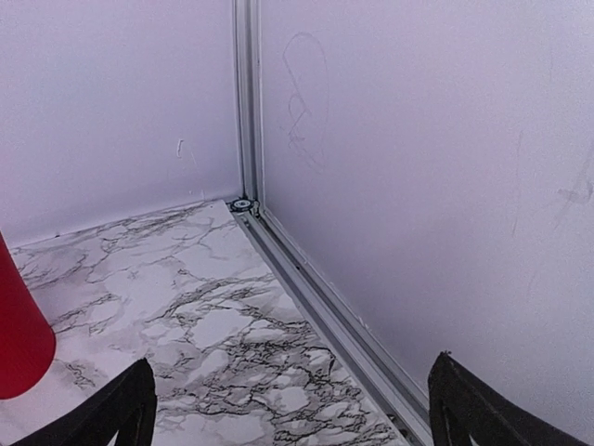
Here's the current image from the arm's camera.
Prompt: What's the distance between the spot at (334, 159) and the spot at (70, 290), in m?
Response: 0.333 m

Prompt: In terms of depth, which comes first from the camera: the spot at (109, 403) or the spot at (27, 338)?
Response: The spot at (109, 403)

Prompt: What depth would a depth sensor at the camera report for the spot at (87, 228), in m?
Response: 0.433 m

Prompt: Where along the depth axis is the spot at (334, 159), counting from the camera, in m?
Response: 0.322 m

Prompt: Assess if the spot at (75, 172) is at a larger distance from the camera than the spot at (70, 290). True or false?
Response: True

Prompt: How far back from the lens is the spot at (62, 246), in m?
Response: 0.381 m

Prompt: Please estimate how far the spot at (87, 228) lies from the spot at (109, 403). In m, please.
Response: 0.456 m

